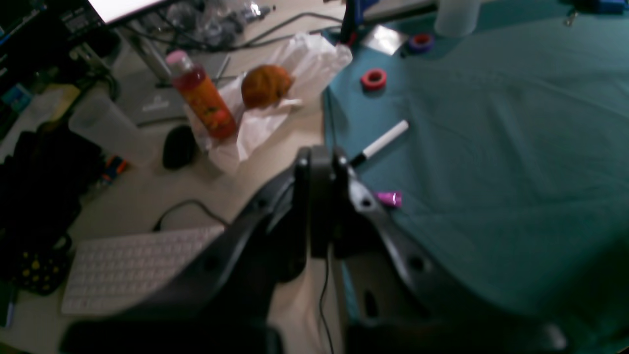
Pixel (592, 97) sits 0.439 m from the camera.
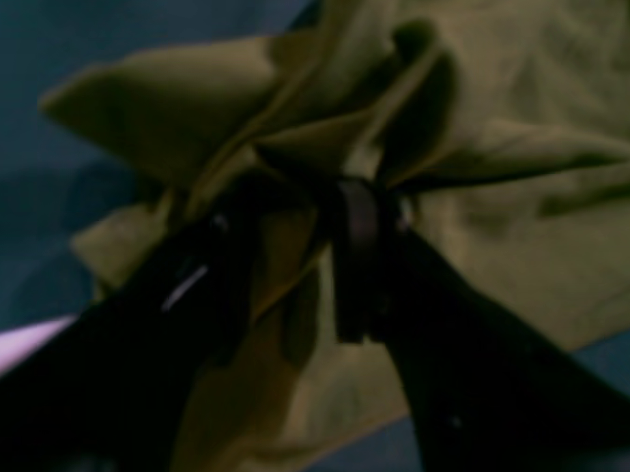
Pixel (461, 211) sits 0.150 m from the camera.
